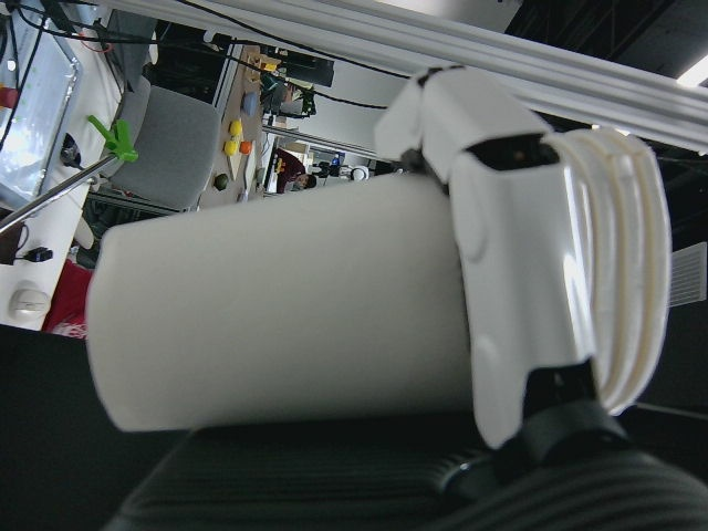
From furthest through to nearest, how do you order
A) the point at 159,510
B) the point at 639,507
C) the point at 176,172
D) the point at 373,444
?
1. the point at 176,172
2. the point at 373,444
3. the point at 159,510
4. the point at 639,507

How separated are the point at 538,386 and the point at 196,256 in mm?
78

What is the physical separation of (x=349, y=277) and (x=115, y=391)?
6.1 centimetres

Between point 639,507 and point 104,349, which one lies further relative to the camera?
point 104,349

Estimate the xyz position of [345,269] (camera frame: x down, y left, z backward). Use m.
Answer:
(0.000, 0.002, -0.111)

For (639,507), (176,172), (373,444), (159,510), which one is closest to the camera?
(639,507)

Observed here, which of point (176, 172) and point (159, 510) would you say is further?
point (176, 172)

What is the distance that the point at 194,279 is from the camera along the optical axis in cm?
11.6

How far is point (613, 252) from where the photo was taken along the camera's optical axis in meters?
0.09

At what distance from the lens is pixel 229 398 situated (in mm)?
116

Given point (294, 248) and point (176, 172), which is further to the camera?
point (176, 172)

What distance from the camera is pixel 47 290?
1101mm

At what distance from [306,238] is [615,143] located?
0.214ft

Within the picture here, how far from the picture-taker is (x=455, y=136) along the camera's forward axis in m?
0.10

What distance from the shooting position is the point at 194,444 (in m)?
0.11

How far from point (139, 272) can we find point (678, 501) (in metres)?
0.11

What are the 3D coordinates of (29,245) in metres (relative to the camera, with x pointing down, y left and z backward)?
(-0.048, 0.640, -1.004)

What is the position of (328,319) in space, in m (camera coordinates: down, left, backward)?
(0.011, 0.006, -0.110)

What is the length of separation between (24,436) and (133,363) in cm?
51.0

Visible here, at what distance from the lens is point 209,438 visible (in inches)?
4.46

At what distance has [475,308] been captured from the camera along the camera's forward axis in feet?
0.31

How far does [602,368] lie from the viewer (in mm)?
101

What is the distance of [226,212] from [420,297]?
53 mm
